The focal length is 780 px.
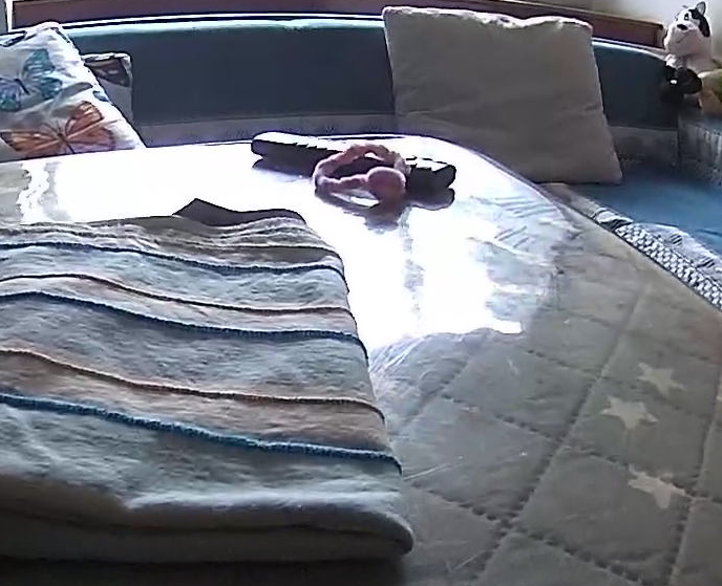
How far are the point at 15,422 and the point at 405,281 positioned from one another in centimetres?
22.5

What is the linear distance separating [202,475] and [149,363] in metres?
0.058

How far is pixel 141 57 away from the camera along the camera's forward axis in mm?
1789

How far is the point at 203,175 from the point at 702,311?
0.354 metres

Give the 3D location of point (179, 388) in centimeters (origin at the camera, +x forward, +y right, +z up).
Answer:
(23.8, -5.6, -3.0)

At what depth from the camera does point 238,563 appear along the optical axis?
0.198 meters

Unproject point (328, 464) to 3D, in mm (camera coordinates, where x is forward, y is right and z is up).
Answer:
(218, -9, -49)

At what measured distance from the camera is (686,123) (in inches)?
83.42

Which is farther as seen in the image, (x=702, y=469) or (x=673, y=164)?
(x=673, y=164)

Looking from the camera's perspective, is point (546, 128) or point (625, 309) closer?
point (625, 309)

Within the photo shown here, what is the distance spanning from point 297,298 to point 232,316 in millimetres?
31

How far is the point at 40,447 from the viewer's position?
198 mm

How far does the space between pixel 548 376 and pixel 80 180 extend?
0.385 metres

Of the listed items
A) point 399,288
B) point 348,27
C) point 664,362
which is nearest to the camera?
point 664,362

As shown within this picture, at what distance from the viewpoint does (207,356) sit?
260 mm

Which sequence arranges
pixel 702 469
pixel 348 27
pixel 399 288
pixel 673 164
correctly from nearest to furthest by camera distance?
pixel 702 469, pixel 399 288, pixel 348 27, pixel 673 164

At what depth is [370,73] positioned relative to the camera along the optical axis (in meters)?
1.953

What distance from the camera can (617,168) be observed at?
198.4 cm

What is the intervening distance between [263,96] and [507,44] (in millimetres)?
638

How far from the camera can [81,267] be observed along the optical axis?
0.307 metres

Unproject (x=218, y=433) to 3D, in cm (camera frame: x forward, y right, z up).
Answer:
(22.1, -4.1, -4.1)

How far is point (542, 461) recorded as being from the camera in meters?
0.255

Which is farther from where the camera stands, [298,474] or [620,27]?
[620,27]
